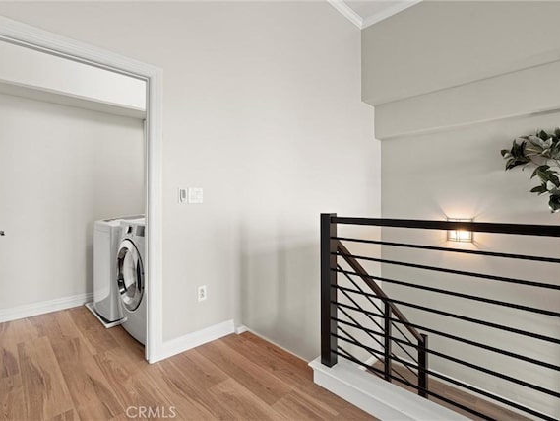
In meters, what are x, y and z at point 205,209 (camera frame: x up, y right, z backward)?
(0.01, -0.53, -2.28)

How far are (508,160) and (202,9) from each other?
3.03 meters

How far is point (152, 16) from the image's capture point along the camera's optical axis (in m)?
1.99

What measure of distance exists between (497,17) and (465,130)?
105 cm

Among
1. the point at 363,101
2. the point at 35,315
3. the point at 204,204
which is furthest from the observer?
the point at 363,101

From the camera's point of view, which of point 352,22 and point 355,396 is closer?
point 355,396

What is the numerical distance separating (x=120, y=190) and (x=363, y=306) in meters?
3.12

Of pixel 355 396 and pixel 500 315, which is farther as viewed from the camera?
pixel 500 315

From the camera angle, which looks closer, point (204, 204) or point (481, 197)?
point (204, 204)

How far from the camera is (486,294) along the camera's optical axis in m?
3.30

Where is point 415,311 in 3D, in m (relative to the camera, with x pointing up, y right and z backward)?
(-1.22, 1.66, -3.89)

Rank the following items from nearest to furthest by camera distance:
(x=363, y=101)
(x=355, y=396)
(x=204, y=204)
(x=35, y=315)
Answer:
(x=355, y=396) < (x=204, y=204) < (x=35, y=315) < (x=363, y=101)

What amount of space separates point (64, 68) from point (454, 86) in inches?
148

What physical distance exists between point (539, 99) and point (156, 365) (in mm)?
3703

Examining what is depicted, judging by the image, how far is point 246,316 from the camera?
256 centimetres

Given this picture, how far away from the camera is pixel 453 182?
3.54 meters

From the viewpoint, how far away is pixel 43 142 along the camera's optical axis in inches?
123

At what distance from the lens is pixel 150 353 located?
6.63 feet

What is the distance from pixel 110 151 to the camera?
11.8 feet

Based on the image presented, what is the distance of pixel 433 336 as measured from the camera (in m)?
3.83

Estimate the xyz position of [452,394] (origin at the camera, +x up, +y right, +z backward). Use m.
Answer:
(-1.97, 1.84, -3.41)

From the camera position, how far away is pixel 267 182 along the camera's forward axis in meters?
2.67

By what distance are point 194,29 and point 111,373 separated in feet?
7.45
